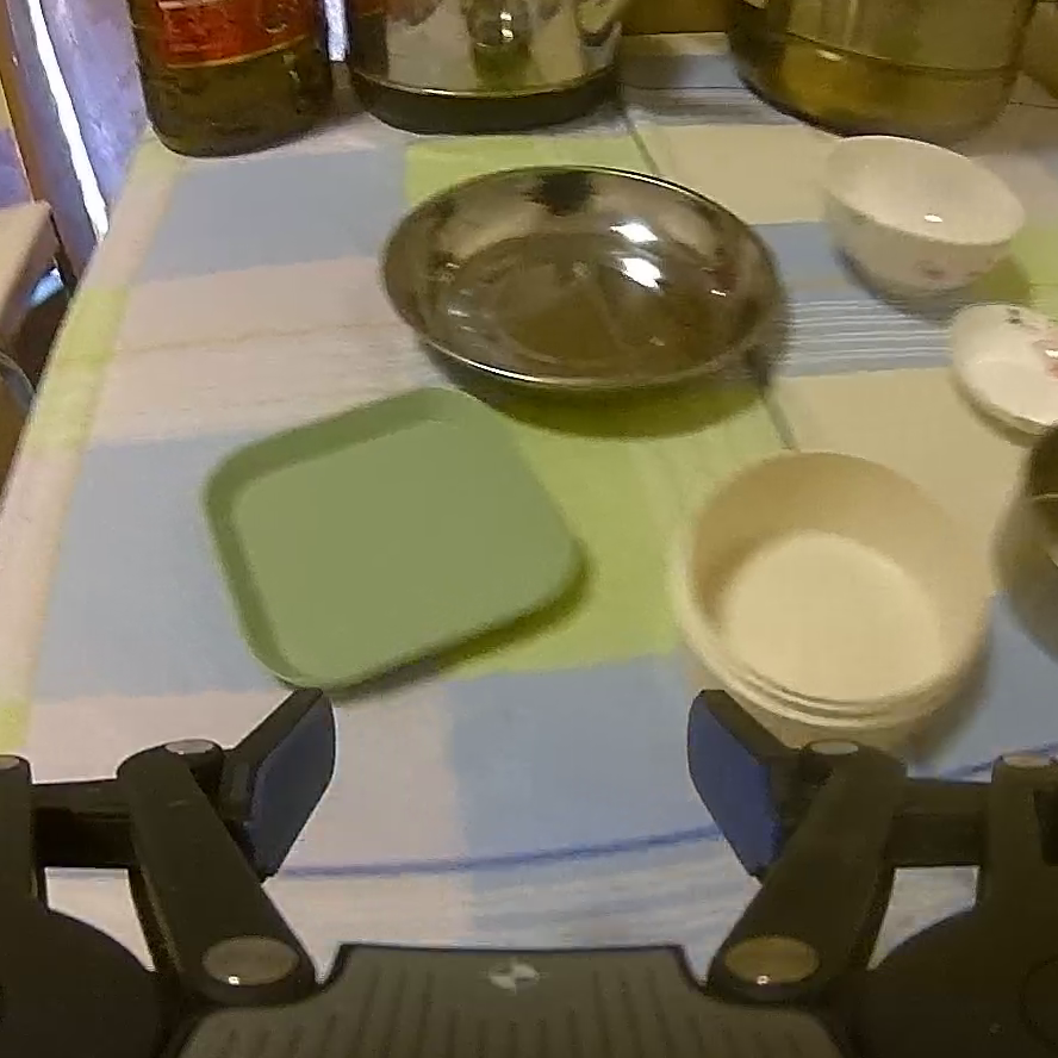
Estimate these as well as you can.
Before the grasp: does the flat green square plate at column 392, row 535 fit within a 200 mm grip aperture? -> yes
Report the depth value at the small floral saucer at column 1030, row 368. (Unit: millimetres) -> 441 mm
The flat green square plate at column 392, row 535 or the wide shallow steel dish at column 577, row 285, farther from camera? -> the wide shallow steel dish
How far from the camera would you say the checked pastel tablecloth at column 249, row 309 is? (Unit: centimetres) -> 50 cm
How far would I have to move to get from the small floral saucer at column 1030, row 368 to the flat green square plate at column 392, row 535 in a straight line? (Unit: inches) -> 14 in
